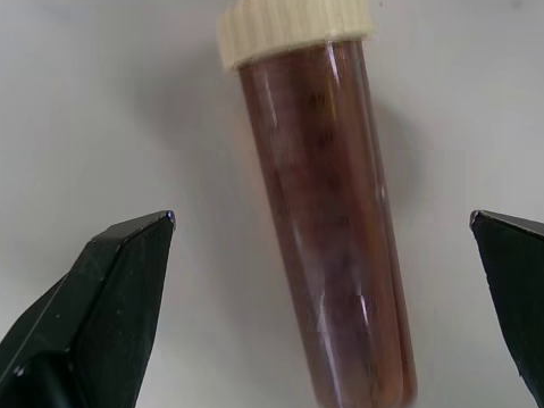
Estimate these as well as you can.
Query: The tube near (325, 227) is how far from the camera (inches)?
Result: Its depth is about 4.1 inches.
Query: I'd like the distance from the camera to the point at (332, 344). [inches]
Result: Approximately 4.3 inches.
Query: The point at (484, 215) is how far from the camera (inches)?
Result: It's about 3.7 inches away.
Query: Does the point at (243, 198) fall at a range of less than 1.9 inches from the camera? Answer yes or no.
Result: No.
Query: How far away does the point at (136, 249) sit from the point where this was shot (inches)?
Result: Maybe 3.2 inches.
Query: What distance is the point at (543, 271) from the camera at (inches)?
Result: It's roughly 3.0 inches from the lens.
